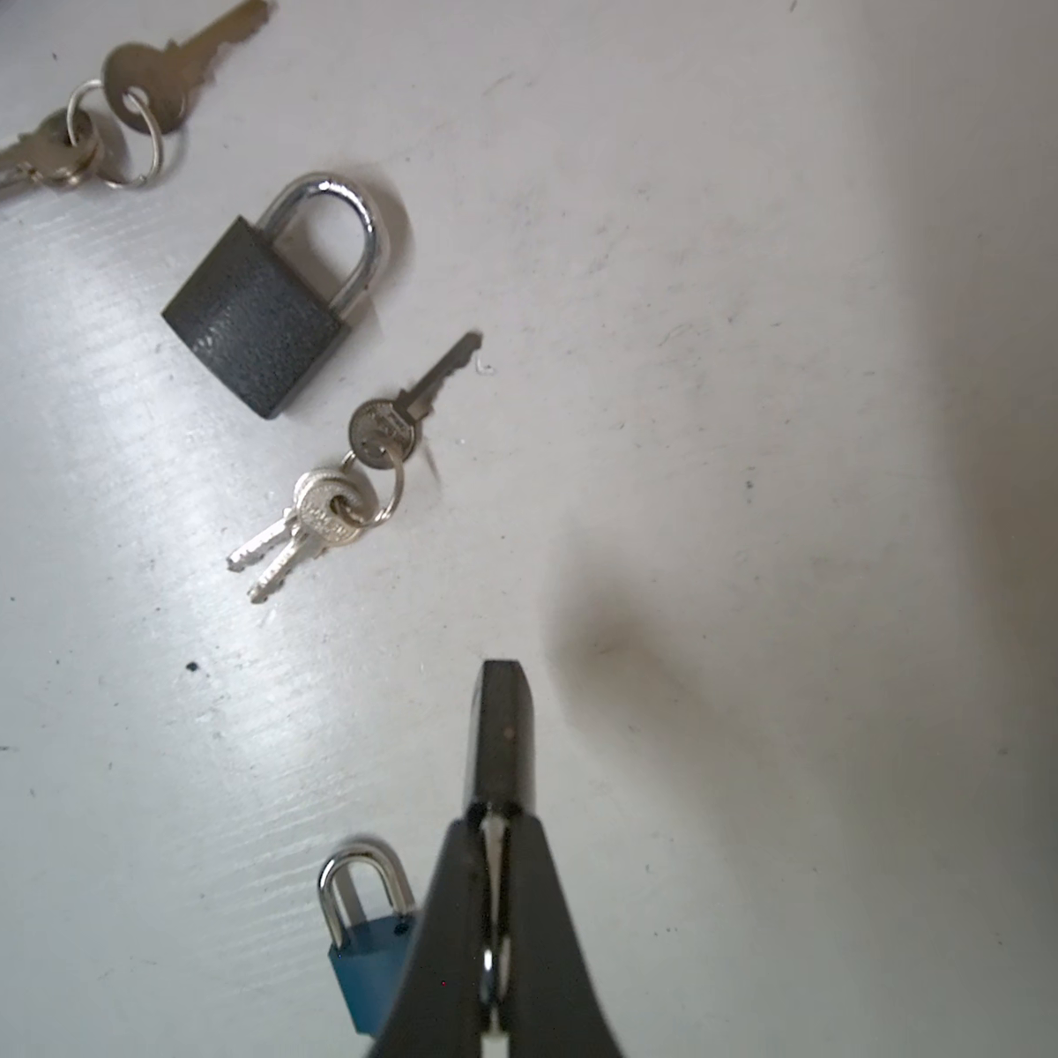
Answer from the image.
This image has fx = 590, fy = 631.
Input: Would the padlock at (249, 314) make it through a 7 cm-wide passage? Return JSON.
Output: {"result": true}
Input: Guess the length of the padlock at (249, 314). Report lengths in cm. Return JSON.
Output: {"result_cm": 5}
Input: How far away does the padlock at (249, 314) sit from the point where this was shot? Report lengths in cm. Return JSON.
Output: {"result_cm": 13}
